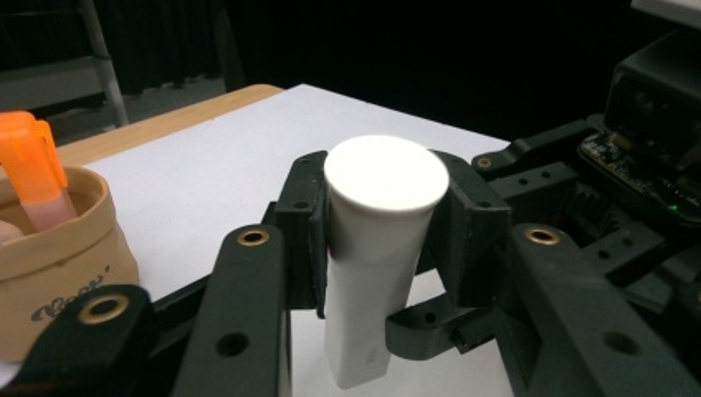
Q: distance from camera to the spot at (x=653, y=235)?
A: 0.114 meters
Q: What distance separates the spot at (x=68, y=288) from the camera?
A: 0.186 meters
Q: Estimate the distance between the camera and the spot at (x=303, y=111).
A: 0.514 meters
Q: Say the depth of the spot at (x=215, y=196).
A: 0.334 meters
